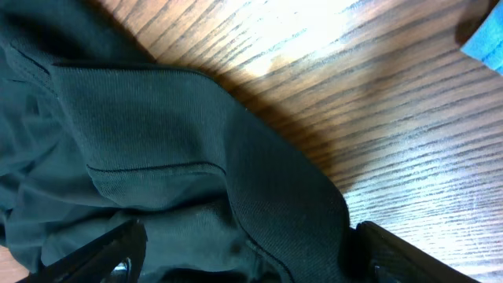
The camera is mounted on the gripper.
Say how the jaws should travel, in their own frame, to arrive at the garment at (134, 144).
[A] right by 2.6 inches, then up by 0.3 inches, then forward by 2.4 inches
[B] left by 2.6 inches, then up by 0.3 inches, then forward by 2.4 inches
B

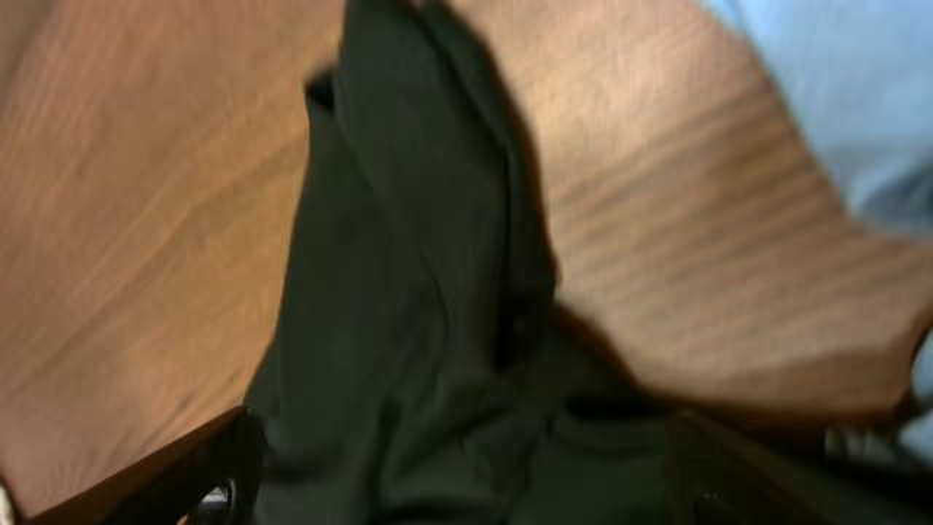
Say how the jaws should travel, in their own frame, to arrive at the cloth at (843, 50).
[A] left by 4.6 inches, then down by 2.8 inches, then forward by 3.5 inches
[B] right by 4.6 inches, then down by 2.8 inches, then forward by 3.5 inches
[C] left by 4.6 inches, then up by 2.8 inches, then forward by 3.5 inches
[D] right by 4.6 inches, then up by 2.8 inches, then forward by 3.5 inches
D

